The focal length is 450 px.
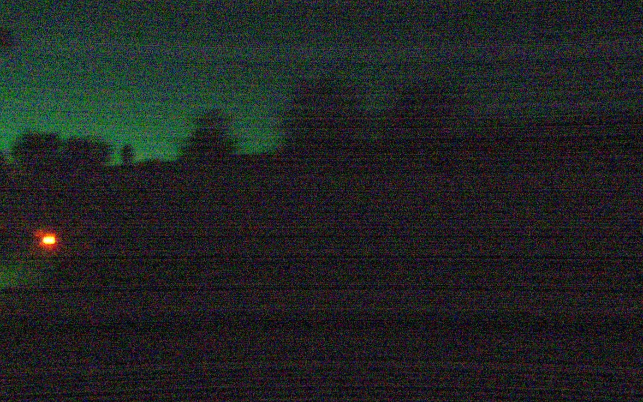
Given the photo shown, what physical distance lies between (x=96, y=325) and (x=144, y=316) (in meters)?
0.80

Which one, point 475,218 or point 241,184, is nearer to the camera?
point 475,218

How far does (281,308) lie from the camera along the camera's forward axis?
325 inches

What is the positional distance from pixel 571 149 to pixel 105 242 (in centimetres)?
2448

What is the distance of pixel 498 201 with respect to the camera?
14.4 m

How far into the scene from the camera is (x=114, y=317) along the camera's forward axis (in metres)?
7.51

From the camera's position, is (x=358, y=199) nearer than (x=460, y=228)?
No

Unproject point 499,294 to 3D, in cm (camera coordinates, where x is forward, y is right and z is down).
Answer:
(897, 363, 182)

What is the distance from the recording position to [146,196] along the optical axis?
27.9 metres

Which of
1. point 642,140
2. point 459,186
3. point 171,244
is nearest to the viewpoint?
point 459,186

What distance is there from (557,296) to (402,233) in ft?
19.9

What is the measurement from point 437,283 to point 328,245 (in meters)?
5.10

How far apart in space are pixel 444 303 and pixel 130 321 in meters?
5.77

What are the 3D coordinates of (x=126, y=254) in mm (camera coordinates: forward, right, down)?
(18304, -7699, 2042)

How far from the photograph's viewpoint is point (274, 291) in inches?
414

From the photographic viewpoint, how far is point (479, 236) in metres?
13.1

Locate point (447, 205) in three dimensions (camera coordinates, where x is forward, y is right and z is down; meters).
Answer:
(15.25, 4.30, 0.14)

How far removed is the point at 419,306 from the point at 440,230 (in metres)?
6.18

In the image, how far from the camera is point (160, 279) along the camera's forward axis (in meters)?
12.9

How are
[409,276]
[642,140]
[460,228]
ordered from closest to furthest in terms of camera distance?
1. [409,276]
2. [460,228]
3. [642,140]

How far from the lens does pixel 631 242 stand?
10517 mm

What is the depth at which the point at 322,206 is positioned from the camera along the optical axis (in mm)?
19134

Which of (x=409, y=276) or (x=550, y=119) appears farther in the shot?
(x=550, y=119)
